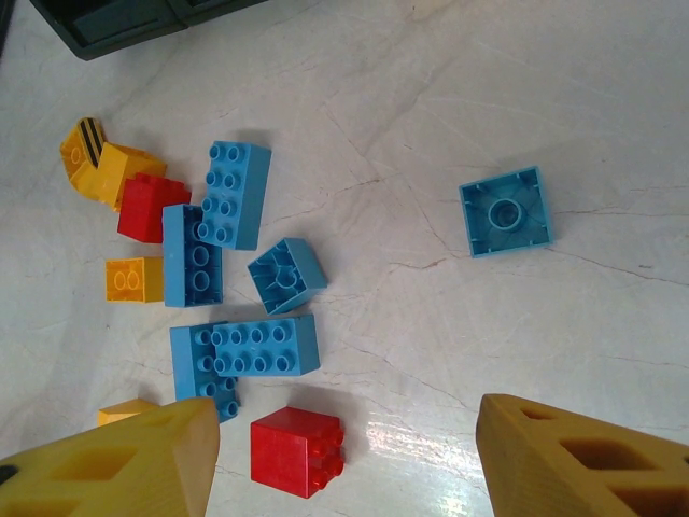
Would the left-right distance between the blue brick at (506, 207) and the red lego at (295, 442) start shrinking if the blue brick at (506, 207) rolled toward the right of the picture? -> No.
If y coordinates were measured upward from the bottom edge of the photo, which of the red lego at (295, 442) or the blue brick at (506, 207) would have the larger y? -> The blue brick.
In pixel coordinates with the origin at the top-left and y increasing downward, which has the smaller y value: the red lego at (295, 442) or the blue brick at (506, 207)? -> The blue brick.
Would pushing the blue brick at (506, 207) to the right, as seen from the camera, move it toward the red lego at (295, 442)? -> No.
